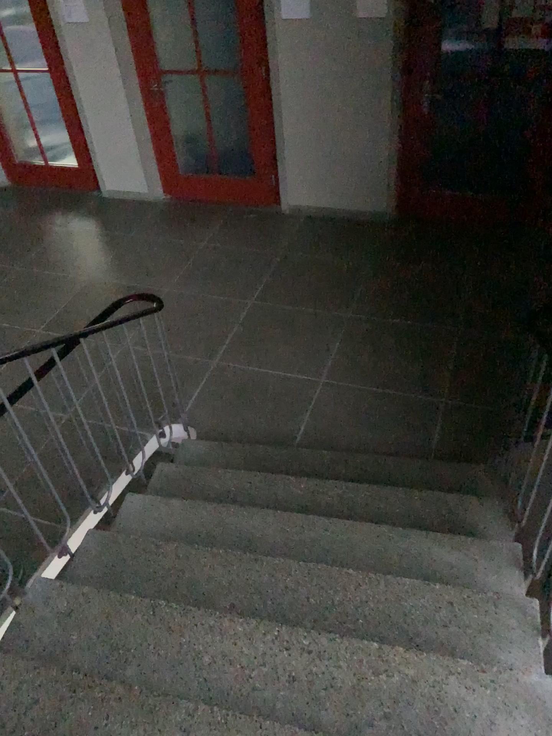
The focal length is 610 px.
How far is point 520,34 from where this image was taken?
4.03 meters

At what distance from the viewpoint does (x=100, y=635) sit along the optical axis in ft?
6.06

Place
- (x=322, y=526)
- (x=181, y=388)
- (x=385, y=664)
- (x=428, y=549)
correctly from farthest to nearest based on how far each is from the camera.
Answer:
(x=181, y=388) > (x=322, y=526) > (x=428, y=549) > (x=385, y=664)

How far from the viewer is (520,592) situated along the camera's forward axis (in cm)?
211

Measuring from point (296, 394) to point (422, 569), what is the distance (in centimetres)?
165

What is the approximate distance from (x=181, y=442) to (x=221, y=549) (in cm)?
114

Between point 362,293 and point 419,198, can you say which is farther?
point 419,198

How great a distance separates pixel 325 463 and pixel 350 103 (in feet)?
9.44

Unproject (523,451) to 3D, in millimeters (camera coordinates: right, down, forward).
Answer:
(1101, 404, 2713)

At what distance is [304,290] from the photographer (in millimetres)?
4480

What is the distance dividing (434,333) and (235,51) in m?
2.69

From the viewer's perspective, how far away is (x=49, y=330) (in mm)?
4219

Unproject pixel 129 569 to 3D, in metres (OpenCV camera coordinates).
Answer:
(-0.51, 0.74, 2.16)

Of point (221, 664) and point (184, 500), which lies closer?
point (221, 664)

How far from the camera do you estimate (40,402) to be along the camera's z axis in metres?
2.39

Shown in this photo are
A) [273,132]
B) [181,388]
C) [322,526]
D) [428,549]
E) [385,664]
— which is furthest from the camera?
[273,132]

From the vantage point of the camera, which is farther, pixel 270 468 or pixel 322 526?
pixel 270 468

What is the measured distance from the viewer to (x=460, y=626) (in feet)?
6.37

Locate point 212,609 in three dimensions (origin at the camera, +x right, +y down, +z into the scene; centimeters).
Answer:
(-19, 78, 191)

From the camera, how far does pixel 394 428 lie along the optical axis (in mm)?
3383

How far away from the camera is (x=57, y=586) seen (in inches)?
80.3

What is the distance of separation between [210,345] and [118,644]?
8.09 feet

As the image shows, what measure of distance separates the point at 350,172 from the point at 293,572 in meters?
3.61
